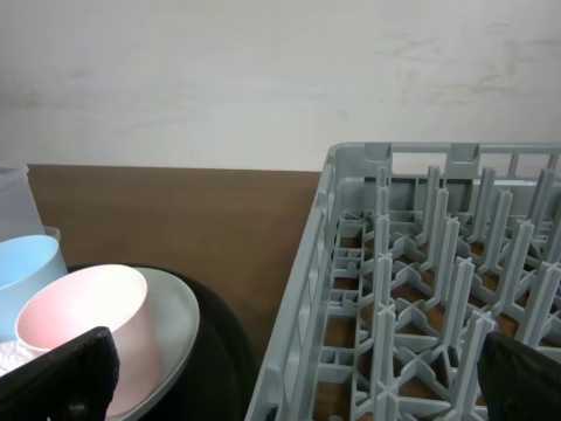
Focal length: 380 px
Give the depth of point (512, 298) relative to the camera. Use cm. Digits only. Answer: 31
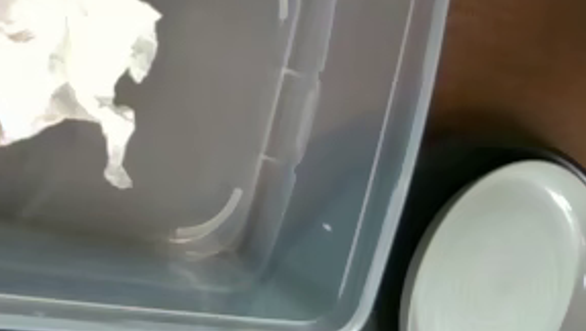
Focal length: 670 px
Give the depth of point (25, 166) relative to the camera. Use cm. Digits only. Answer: 30
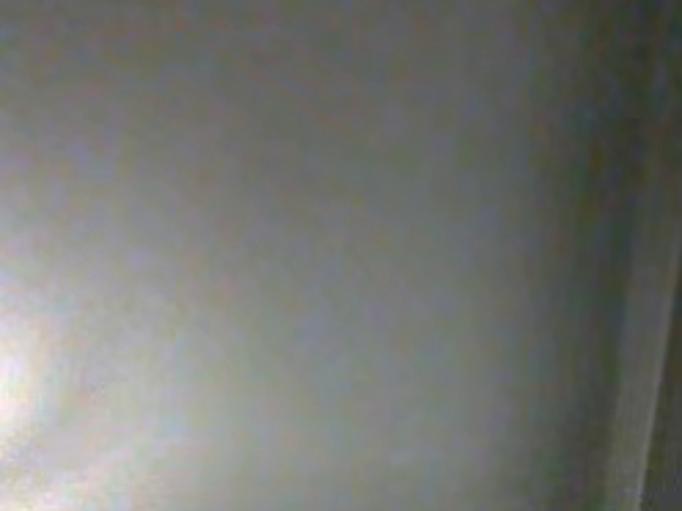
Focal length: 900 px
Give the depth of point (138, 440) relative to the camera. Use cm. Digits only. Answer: 15
